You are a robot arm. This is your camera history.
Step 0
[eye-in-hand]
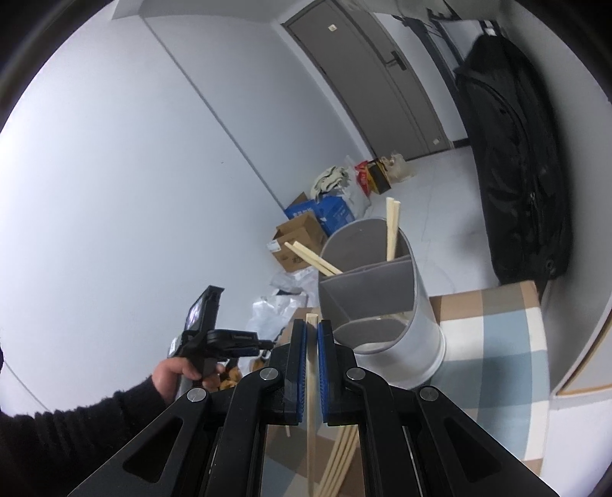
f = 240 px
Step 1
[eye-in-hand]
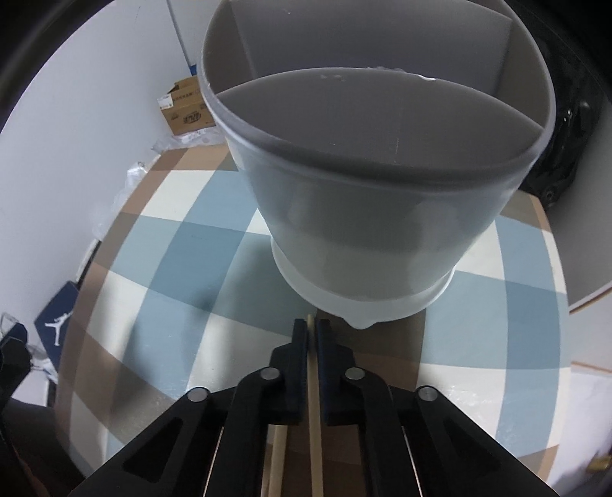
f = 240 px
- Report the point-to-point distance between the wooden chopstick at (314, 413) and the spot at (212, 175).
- Approximately 0.2 m.
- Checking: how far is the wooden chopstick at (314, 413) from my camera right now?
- Approximately 0.1 m.
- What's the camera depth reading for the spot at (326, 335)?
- Approximately 0.1 m.
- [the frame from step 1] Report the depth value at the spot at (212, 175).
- Approximately 0.2 m.
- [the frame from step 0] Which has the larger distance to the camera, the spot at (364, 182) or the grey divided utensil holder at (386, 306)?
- The spot at (364, 182).
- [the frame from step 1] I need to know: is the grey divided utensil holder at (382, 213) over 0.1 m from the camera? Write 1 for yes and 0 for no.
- 0
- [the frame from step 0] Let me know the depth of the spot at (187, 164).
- Approximately 1.0 m.
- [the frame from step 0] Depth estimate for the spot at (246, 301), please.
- Approximately 1.2 m.
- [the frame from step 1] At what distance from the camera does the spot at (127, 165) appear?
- Approximately 0.7 m.
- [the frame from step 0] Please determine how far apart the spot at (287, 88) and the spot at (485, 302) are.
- Approximately 2.1 m.
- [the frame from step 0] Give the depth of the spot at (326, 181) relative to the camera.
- Approximately 1.4 m.
